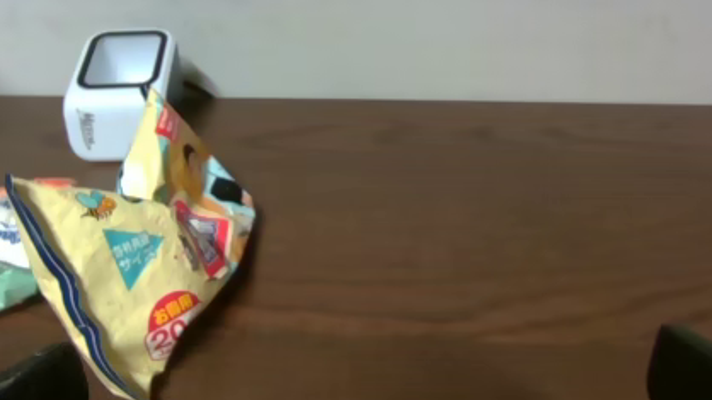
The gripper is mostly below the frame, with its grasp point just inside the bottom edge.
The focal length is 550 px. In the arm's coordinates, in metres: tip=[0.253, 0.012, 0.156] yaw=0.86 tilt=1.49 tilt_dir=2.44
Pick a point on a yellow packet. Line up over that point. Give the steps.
Yellow packet: at (135, 254)
Spot straight below the gripper: below the picture
Offset right in the picture ≈ -0.110 m
Offset up in the picture ≈ 0.152 m
Picture right, in the arm's axes = (cos(yaw), sin(yaw)) = (cos(0.86), sin(0.86)) = (0.652, 0.758)
Picture up, in the arm's axes = (-sin(yaw), cos(yaw)) = (-0.758, 0.652)
Move = offset right × picture right + offset up × picture up = -0.110 × (0.652, 0.758) + 0.152 × (-0.758, 0.652) = (-0.187, 0.016) m
Target = tip + move = (0.253, 0.012) + (-0.187, 0.016) = (0.066, 0.028) m
Length of the move = √((-0.187)² + 0.016²) = 0.188 m
Already lined up (within 0.02 m)? 0.188 ≥ 0.02, so no
